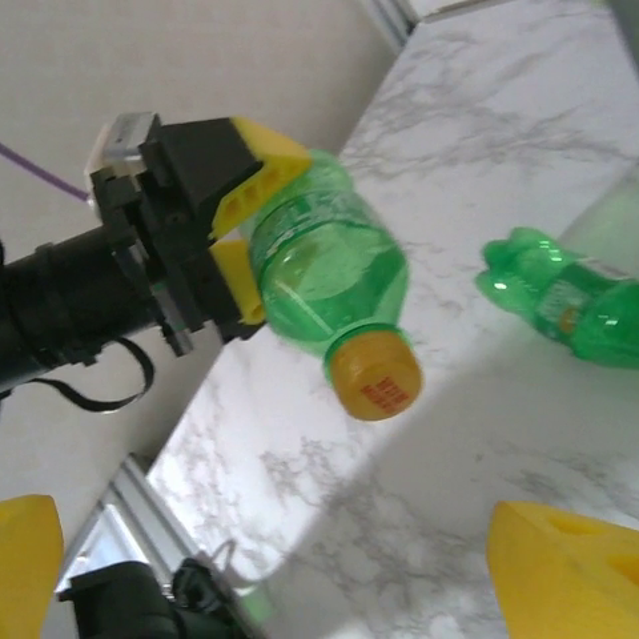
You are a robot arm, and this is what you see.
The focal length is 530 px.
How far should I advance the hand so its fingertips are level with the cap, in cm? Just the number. 7.9
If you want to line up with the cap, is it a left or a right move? right
